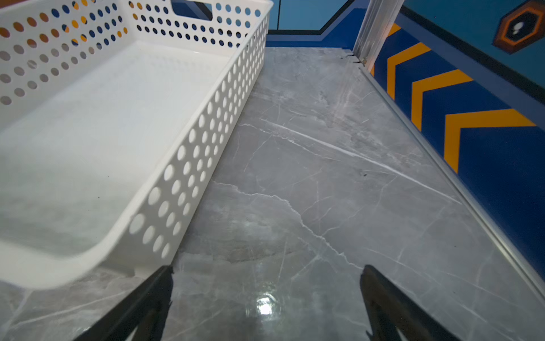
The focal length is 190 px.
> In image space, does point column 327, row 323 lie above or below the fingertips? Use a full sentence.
In the image, point column 327, row 323 is below the fingertips.
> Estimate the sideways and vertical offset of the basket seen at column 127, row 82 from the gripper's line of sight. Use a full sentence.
Lining the jaws up with the basket requires a translation of 7.6 in left and 2.7 in up.
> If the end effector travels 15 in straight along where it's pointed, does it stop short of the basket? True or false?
false
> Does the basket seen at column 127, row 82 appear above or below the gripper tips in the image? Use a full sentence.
In the image, the basket seen at column 127, row 82 is above the gripper tips.
